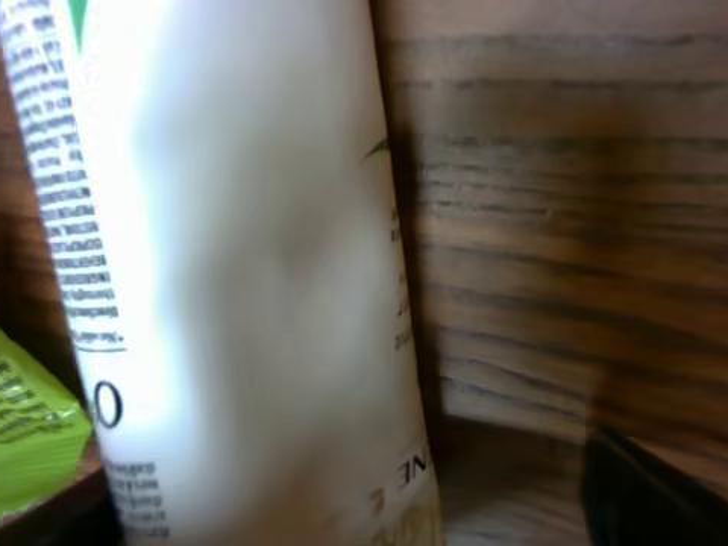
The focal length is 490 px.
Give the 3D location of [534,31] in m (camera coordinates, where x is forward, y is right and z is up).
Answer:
(0.085, 0.030, 0.043)

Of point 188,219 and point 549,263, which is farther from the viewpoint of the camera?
point 549,263

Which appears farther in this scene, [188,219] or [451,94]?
[451,94]

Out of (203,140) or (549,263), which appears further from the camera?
(549,263)

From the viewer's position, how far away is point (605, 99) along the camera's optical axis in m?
0.084

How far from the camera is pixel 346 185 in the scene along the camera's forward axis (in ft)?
0.251

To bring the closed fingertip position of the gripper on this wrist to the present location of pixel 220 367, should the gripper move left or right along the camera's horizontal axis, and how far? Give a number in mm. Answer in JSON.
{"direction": "left", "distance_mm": 23}

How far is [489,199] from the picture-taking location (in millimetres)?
95

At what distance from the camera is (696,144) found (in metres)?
0.081

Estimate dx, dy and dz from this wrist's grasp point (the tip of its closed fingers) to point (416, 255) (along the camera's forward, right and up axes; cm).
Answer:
(0.8, 0.7, 3.8)

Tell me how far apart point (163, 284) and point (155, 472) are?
25 mm

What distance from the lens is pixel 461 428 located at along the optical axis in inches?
4.34

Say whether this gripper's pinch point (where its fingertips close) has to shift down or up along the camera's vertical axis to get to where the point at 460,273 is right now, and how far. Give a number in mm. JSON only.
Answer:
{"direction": "up", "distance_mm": 34}

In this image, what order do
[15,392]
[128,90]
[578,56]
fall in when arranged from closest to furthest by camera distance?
1. [128,90]
2. [578,56]
3. [15,392]

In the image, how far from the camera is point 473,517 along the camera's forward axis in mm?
116

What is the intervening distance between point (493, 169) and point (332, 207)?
0.036 meters

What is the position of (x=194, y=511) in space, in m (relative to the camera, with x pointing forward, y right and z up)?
(0.066, -0.022, -0.032)

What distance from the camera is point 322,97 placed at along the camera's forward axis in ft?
0.234

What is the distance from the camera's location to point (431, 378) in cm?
10.9

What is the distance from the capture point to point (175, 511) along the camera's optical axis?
0.066 meters

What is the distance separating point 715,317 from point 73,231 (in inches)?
4.15

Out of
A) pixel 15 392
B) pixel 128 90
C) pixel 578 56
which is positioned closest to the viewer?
pixel 128 90

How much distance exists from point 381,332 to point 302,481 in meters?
0.027

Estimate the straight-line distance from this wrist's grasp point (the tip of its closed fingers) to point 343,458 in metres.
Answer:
0.014

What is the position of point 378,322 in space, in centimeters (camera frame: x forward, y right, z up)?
(8.5, 0.3, -0.8)

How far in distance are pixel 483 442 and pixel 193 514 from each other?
6.6cm

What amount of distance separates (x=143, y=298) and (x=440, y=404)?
0.232ft
